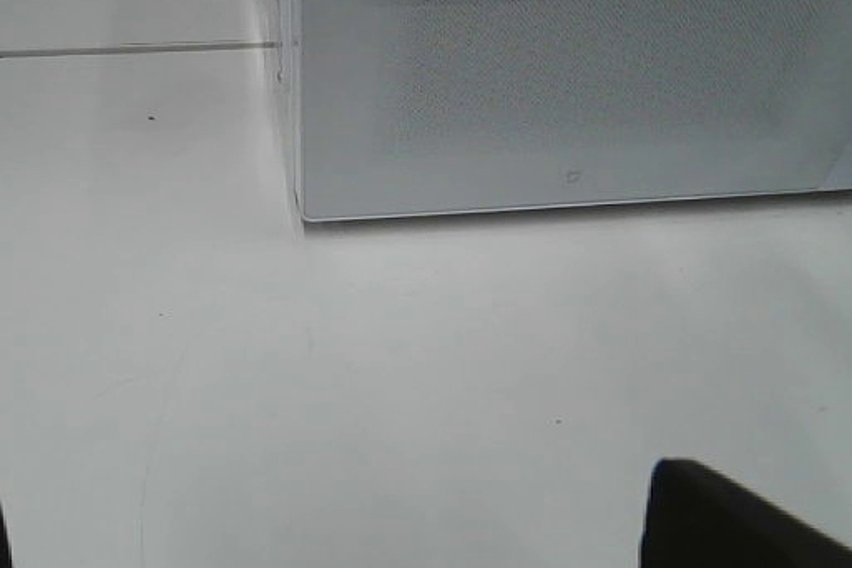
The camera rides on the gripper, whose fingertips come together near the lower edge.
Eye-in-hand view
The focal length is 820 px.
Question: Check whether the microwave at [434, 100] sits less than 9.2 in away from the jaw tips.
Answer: No.

